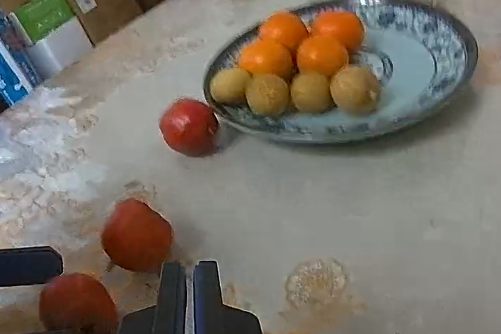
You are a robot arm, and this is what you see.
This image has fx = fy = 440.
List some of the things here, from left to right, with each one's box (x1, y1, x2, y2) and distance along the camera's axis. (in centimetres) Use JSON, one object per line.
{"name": "red tomato", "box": [159, 98, 219, 156], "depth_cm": 23.7}
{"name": "round brown fruit", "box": [209, 67, 252, 105], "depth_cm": 24.7}
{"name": "orange fruit", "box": [238, 38, 294, 79], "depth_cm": 25.3}
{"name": "round brown fruit", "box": [246, 74, 290, 116], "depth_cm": 23.2}
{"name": "orange fruit", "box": [258, 11, 309, 53], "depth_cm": 27.0}
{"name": "round brown fruit", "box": [290, 72, 333, 114], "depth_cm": 22.5}
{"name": "orange fruit", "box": [296, 35, 349, 77], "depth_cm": 23.4}
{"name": "orange fruit", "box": [311, 10, 364, 52], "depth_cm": 25.3}
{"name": "round brown fruit", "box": [330, 65, 381, 115], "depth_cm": 20.8}

